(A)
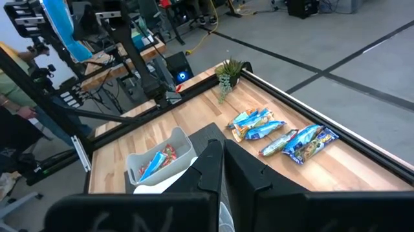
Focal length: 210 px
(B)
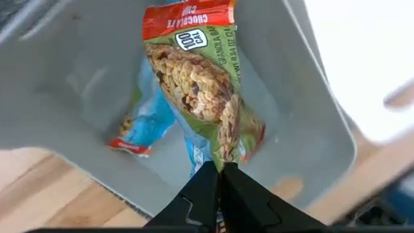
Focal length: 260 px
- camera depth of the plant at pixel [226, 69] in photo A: 0.87 metres
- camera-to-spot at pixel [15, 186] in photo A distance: 2.52 metres
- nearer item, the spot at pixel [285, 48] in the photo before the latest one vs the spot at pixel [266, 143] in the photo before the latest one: The spot at pixel [266, 143] in the photo before the latest one
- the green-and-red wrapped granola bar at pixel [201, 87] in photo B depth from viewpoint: 0.09 metres
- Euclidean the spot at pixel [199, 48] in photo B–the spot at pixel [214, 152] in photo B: 0.04 metres
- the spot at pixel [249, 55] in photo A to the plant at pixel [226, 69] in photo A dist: 2.25 metres
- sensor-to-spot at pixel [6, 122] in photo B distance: 0.11 metres
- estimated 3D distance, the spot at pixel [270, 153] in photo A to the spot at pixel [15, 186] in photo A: 3.24 metres
